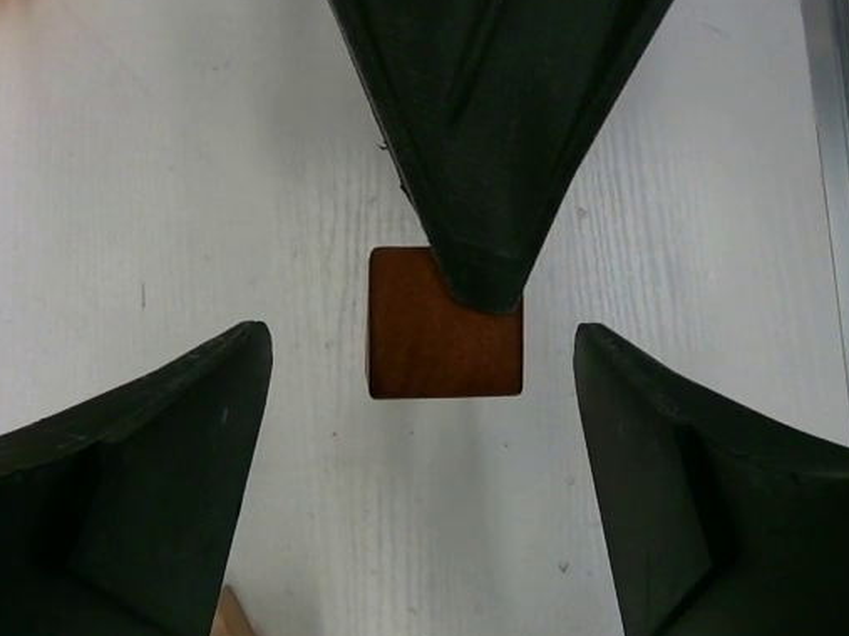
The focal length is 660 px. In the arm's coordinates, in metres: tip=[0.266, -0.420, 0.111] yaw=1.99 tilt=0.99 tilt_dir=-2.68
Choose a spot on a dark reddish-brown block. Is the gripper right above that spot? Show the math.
Dark reddish-brown block: pixel (434, 348)
Where the gripper would land: (415, 370)
Error right in the picture ~ 0.007 m
Error up in the picture ~ 0.005 m
Picture right, in the arm's axes = (cos(yaw), sin(yaw)) = (cos(1.99), sin(1.99)) = (-0.407, 0.913)
Picture up, in the arm's axes = (-sin(yaw), cos(yaw)) = (-0.913, -0.407)
Move = error right * picture right + error up * picture up = 0.007 * (-0.407, 0.913) + 0.005 * (-0.913, -0.407) = (-0.007, 0.004) m
New position = tip + move = (0.266, -0.420) + (-0.007, 0.004) = (0.259, -0.416) m
Distance to move = sqrt((-0.007)**2 + 0.004**2) = 0.008 m
Lined up (within 0.02 m)? 0.008 < 0.02, so yes
